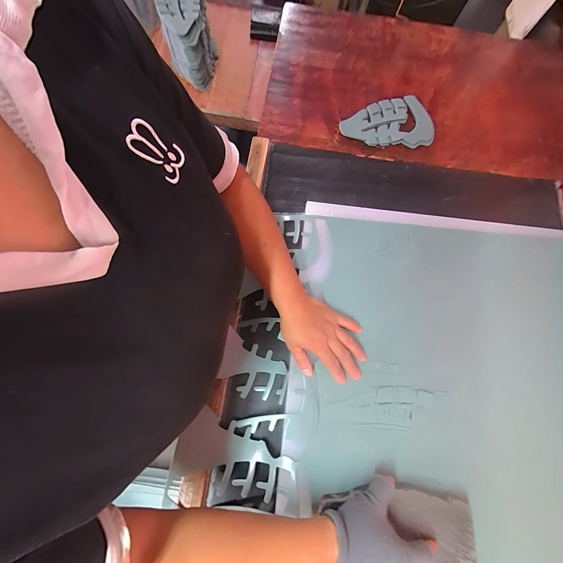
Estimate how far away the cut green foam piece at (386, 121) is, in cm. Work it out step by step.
Opposite edges: (340, 133), (431, 118)
Physical size ≈ 19.5 cm
Size in pixels = √((431 - 340)² + (133 - 118)²) = 92 px
Focal length ≈ 260 px
Depth = focal length · physical size / size in pixels = 260 · 19.5 / 92 = 55.1 cm
